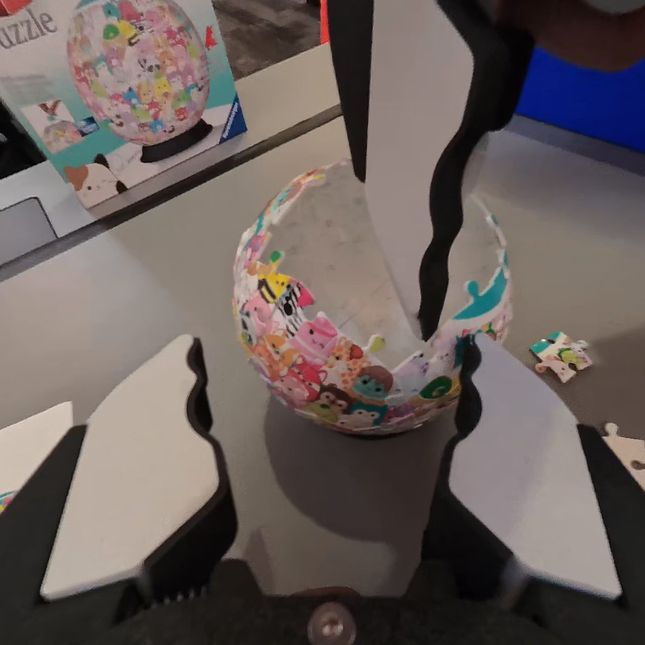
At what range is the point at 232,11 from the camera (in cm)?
290.8

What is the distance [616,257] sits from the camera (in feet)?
0.906

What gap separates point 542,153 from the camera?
363 mm

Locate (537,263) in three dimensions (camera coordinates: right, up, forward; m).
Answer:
(0.158, 0.040, 0.284)

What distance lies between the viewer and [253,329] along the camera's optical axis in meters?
0.153

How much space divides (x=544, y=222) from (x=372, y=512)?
26.0cm

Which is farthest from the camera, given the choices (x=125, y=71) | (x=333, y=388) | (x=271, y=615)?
(x=125, y=71)

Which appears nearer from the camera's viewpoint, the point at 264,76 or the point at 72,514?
the point at 72,514

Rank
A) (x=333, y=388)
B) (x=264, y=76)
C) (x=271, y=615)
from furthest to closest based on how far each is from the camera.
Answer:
(x=264, y=76) → (x=333, y=388) → (x=271, y=615)

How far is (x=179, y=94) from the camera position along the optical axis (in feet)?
1.316

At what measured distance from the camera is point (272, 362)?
0.495 feet

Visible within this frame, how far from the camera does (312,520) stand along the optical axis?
19.4cm

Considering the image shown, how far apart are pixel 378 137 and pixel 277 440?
0.572 feet

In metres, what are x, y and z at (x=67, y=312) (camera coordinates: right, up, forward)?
(-0.202, 0.004, 0.318)

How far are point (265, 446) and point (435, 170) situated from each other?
179mm

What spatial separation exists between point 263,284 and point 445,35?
8.9 cm

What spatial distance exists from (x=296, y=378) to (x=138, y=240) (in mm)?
283

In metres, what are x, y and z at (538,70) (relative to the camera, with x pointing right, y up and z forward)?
(0.195, 0.222, 0.366)

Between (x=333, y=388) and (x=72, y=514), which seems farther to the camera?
(x=333, y=388)

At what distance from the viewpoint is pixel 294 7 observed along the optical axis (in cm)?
278.2

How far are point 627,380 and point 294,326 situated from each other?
208 mm

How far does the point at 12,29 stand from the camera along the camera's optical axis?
0.311 metres
